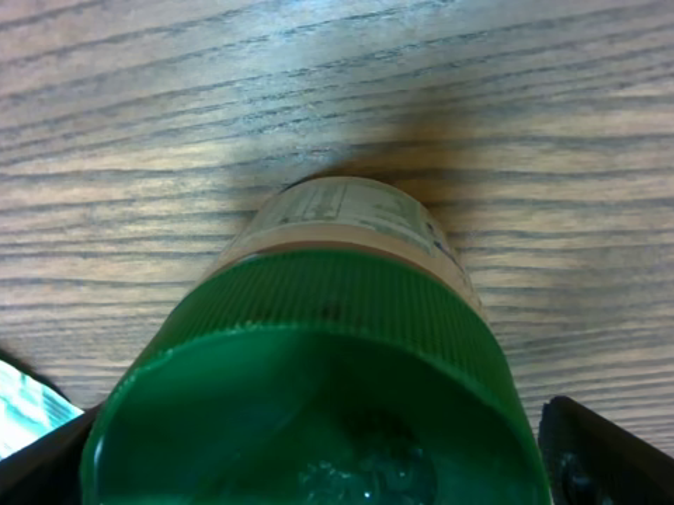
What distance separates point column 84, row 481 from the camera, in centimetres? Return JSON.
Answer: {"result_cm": 7.1}
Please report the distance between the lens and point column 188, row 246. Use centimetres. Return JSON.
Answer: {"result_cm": 14.2}
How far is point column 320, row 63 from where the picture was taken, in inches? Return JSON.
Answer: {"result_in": 4.7}
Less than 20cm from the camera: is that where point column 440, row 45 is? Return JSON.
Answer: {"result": true}
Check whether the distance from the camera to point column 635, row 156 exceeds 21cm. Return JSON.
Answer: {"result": false}
